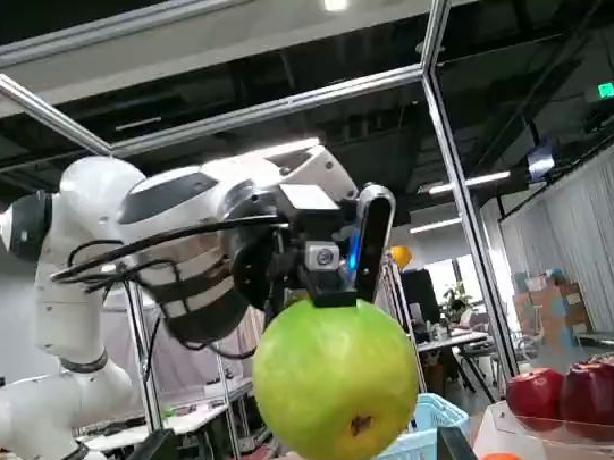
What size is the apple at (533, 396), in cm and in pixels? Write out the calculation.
Physical span ≈ 7.6 cm
Endpoints: (531, 428), (536, 368)
Apparent span = √((536 − 531)² + (428 − 368)²) = 60 px
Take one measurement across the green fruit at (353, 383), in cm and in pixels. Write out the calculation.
Physical span ≈ 7.6 cm
Endpoints: (254, 383), (417, 383)
Apparent span = 417 − 254 = 163 px
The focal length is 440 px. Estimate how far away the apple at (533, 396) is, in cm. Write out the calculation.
Distance from the camera = focal length × physical span ÷ apparent span = 440 × 7.6 ÷ 60 = 55.7 cm
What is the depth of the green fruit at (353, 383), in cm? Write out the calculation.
Distance from the camera = focal length × physical span ÷ apparent span = 440 × 7.6 ÷ 163 = 20.5 cm
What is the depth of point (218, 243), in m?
0.331
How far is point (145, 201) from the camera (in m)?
0.342
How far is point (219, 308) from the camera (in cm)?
37.1
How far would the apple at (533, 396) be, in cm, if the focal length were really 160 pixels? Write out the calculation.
Distance from the camera = focal length × physical span ÷ apparent span = 160 × 7.6 ÷ 60 = 20.3 cm
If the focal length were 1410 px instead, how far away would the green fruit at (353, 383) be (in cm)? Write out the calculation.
Distance from the camera = focal length × physical span ÷ apparent span = 1410 × 7.6 ÷ 163 = 65.7 cm
